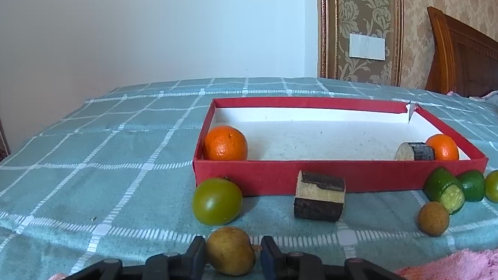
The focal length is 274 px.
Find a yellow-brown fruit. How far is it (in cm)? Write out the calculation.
Position in the image: (230, 251)
Edges: (226, 226), (236, 276)
Size in the image = sqrt((236 - 226)^2 + (276 - 226)^2) = 51 px
Real size: about 2.9 cm
Depth = focal length * real size / size in the image = 274 * 2.9 / 51 = 15.6 cm
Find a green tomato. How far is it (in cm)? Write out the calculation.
Position in the image: (217, 200)
Edges: (191, 201), (242, 201)
Size in the image = 242 - 191 = 51 px
Real size: about 3.5 cm
Depth = focal length * real size / size in the image = 274 * 3.5 / 51 = 18.8 cm
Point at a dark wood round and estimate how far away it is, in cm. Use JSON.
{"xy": [416, 153], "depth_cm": 21.7}
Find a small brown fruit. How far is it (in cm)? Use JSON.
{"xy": [432, 218], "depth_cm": 15.7}
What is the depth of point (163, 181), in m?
0.25
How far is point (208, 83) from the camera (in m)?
0.64
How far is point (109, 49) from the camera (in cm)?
76.0
